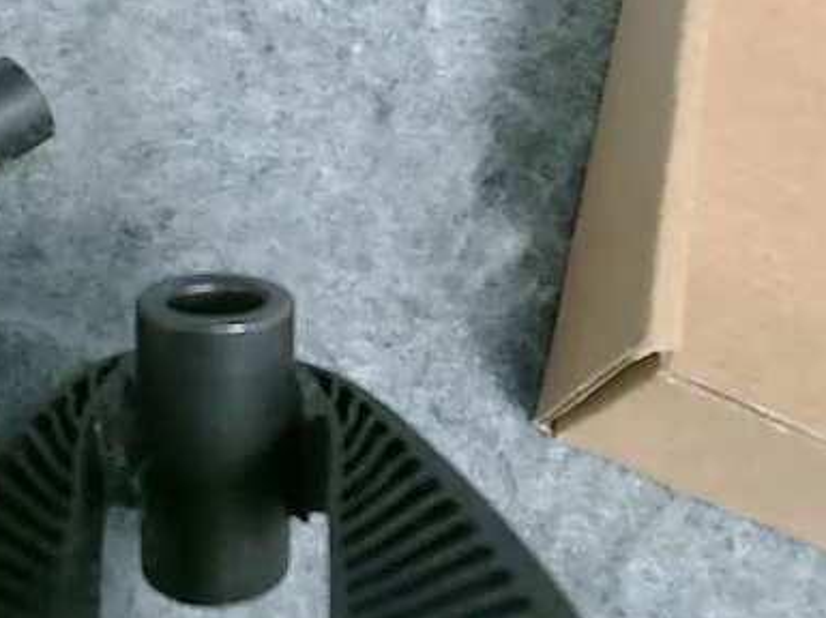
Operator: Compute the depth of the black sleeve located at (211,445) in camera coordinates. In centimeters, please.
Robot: It's 11.1 cm away.
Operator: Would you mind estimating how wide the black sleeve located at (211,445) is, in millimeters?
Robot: 19 mm
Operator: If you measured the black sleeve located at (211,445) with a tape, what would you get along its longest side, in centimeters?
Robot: Looks like 4.0 cm.
